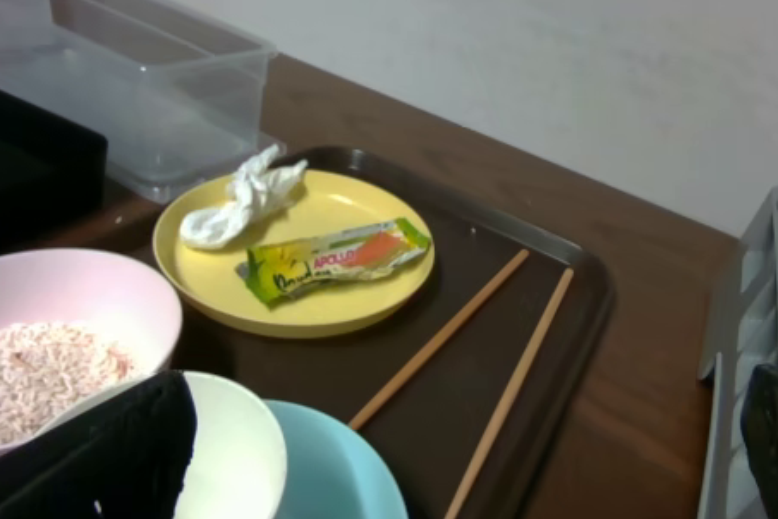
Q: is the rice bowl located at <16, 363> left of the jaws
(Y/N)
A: Y
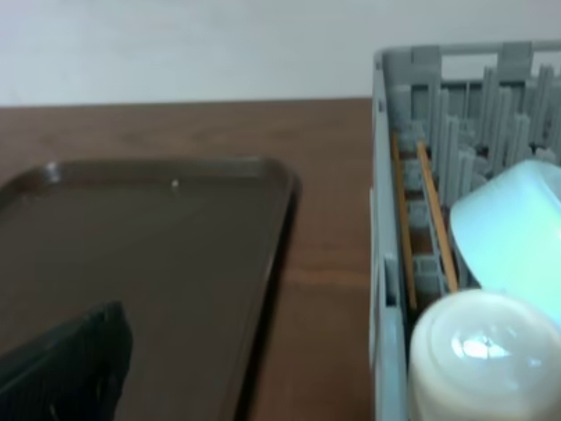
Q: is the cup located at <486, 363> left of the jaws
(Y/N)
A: N
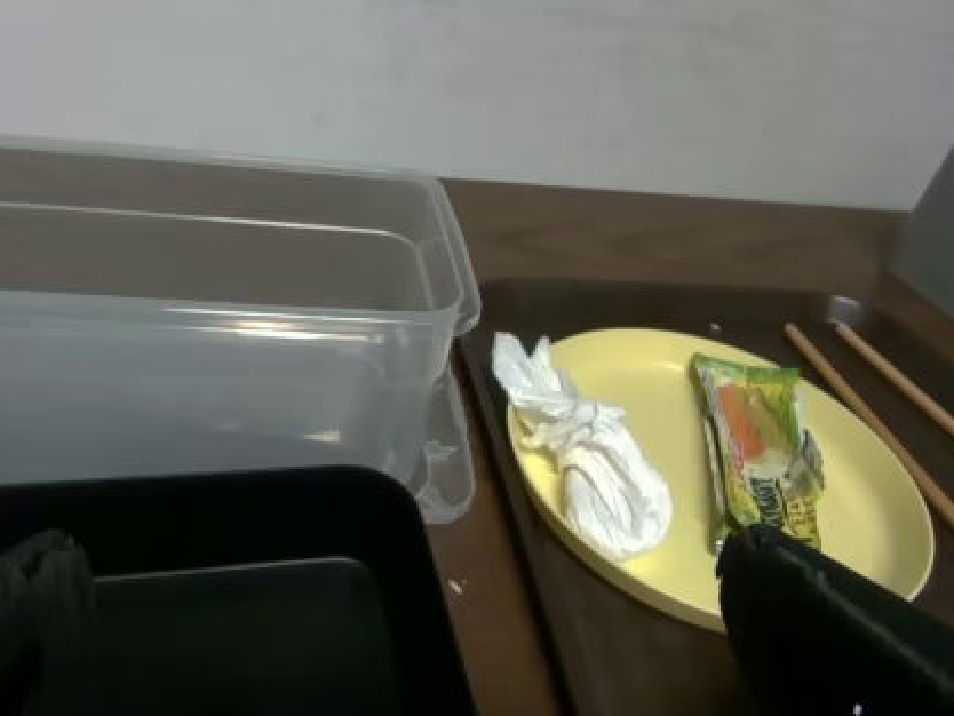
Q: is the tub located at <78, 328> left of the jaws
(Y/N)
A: Y
